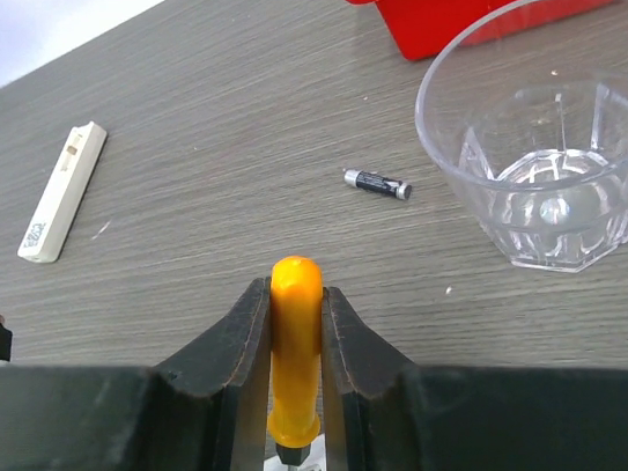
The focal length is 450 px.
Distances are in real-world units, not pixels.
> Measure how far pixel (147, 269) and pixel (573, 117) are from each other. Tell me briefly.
Looks like 289 millimeters.
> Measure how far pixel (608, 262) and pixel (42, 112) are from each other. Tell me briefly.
Looks like 644 millimeters.
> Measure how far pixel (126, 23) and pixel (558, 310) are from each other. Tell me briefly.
Looks like 603 millimeters.
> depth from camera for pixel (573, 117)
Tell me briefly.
Depth: 201 millimeters.
